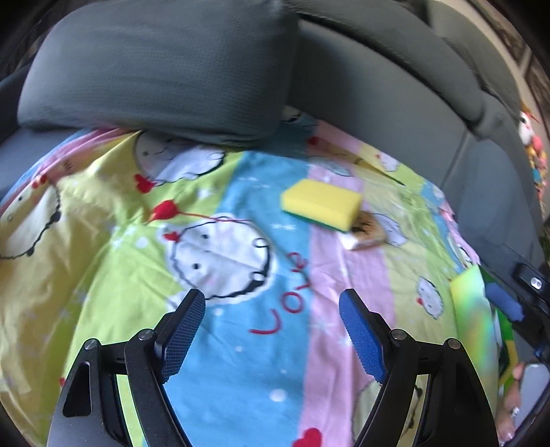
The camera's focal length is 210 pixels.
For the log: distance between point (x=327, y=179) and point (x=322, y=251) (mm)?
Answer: 167
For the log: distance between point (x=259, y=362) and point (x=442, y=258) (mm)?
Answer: 392
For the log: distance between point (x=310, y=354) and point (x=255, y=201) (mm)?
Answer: 189
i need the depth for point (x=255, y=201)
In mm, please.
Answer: 268
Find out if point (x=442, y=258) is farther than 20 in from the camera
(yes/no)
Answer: no
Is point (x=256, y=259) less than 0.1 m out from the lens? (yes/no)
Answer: no
